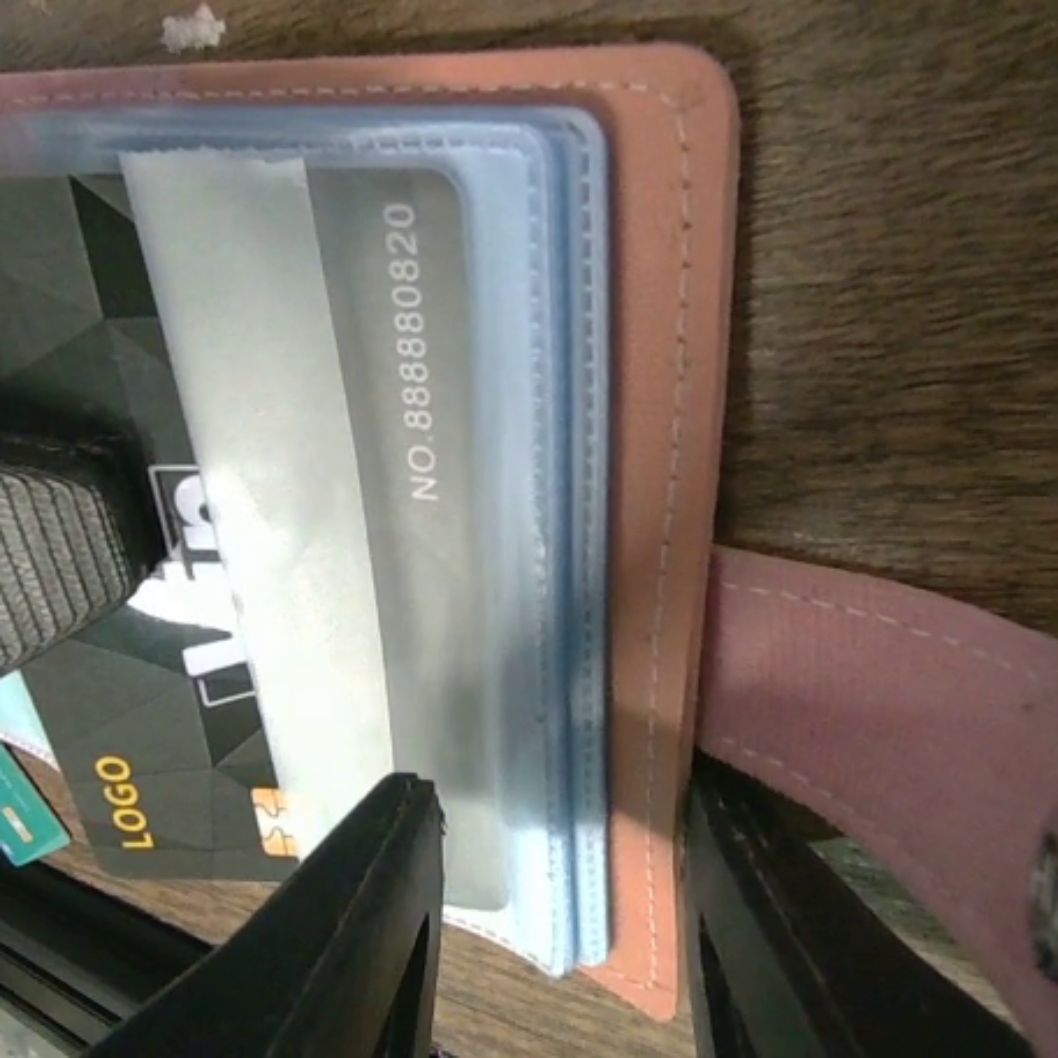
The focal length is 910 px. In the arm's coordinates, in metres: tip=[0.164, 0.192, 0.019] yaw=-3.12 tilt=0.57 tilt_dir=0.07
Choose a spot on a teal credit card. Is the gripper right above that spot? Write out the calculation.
Teal credit card: at (29, 831)
Going straight down, the gripper lands at: (562, 827)
Offset right in the picture ≈ -0.166 m
Offset up in the picture ≈ -0.102 m
Picture right, in the arm's axes = (cos(yaw), sin(yaw)) = (cos(-3.12), sin(-3.12)) = (-1.000, -0.022)
Picture up, in the arm's axes = (-sin(yaw), cos(yaw)) = (0.022, -1.000)
Move = offset right × picture right + offset up × picture up = -0.166 × (-1.000, -0.022) + (-0.102) × (0.022, -1.000) = (0.164, 0.106) m
Target = tip + move = (0.164, 0.192) + (0.164, 0.106) = (0.328, 0.298) m
Length of the move = √(0.164² + 0.106²) = 0.195 m
Lined up (within 0.02 m)? 0.195 ≥ 0.02, so no
